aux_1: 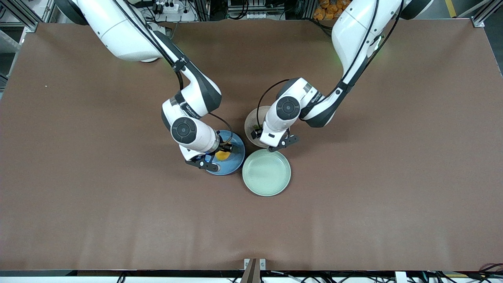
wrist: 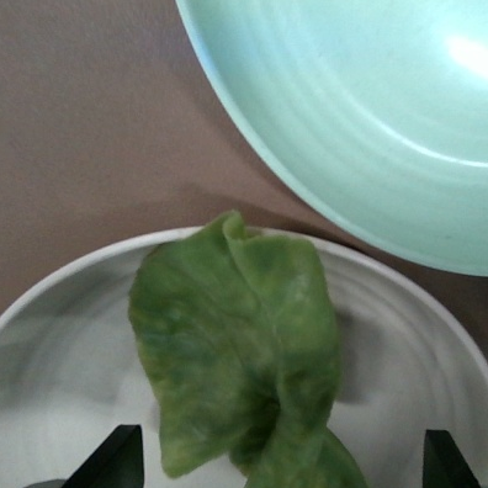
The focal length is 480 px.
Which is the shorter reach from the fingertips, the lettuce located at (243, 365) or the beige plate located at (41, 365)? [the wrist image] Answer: lettuce
